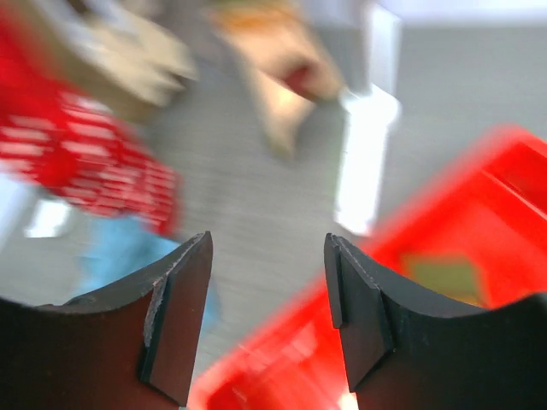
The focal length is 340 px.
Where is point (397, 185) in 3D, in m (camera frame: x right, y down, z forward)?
(0.160, -0.024, 0.433)

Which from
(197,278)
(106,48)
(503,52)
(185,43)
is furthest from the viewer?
(185,43)

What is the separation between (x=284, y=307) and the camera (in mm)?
410

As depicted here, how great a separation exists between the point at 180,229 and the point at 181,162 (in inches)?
4.61

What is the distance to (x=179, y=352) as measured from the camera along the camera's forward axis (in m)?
0.10

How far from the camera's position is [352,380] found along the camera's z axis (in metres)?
0.11

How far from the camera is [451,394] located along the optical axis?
2.14 inches

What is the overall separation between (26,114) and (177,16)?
0.52 meters

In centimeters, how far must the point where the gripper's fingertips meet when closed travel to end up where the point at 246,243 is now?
31.1

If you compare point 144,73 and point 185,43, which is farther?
point 185,43

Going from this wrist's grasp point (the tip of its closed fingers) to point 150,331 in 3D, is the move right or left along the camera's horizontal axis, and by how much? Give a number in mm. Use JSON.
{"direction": "left", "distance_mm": 27}

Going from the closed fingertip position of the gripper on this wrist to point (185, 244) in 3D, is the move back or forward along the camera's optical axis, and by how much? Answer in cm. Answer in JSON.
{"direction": "back", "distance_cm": 2.0}

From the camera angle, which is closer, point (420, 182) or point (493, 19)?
point (420, 182)

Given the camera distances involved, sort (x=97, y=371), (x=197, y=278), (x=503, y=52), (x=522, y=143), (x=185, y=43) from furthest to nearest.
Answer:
(x=185, y=43) → (x=503, y=52) → (x=522, y=143) → (x=197, y=278) → (x=97, y=371)

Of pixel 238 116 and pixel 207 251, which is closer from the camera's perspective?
pixel 207 251

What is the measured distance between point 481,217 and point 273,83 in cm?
30.3

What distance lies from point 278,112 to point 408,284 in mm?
377

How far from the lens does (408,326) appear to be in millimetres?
63

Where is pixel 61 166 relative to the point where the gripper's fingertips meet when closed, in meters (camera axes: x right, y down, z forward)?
(-0.212, -0.056, 0.184)

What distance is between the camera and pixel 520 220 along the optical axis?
37.6 centimetres

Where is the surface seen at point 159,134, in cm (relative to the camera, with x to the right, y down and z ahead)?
(-20.1, -12.2, 58.1)

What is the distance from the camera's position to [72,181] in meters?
0.35

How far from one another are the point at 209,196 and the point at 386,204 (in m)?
0.25

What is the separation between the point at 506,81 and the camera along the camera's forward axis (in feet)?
1.48

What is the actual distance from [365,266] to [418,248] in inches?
12.66

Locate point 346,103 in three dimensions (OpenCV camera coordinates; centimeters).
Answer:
(10.2, -14.3, 47.3)

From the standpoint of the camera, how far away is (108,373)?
63mm
